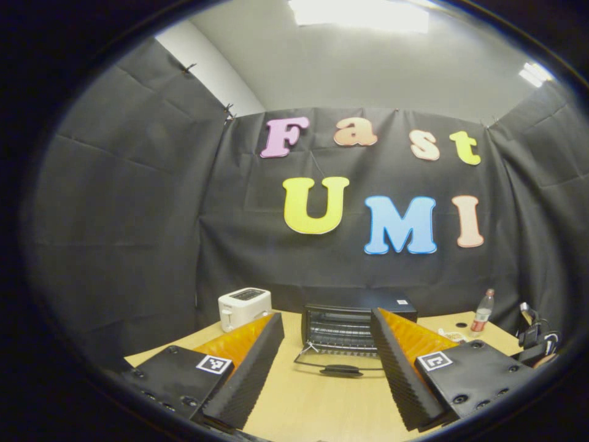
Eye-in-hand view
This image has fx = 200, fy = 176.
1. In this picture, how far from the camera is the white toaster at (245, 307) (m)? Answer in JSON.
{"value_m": 0.621}
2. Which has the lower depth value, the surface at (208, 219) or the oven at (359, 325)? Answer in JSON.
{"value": "oven at (359, 325)"}
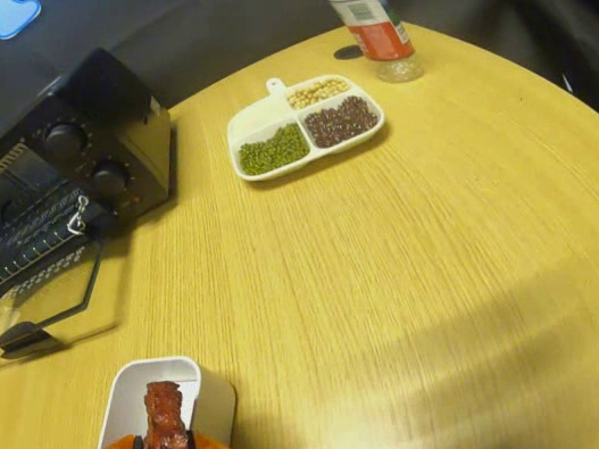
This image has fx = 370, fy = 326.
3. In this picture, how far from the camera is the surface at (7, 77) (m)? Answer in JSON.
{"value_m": 0.464}
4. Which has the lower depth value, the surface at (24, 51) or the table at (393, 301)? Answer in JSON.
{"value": "table at (393, 301)"}
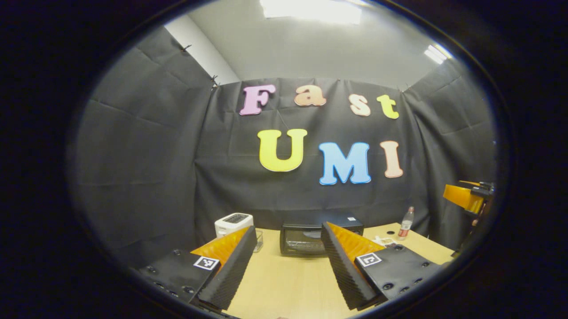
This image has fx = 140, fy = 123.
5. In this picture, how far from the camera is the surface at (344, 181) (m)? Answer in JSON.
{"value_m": 0.915}
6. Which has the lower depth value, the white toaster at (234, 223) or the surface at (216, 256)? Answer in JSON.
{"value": "surface at (216, 256)"}
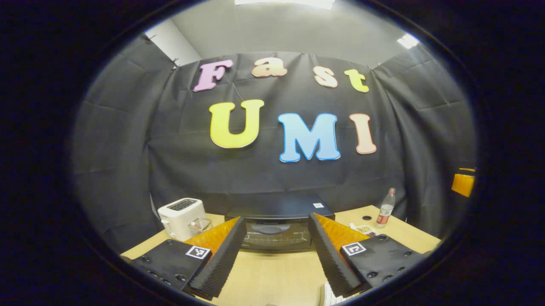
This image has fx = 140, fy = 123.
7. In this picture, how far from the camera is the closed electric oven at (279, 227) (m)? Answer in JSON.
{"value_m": 0.364}
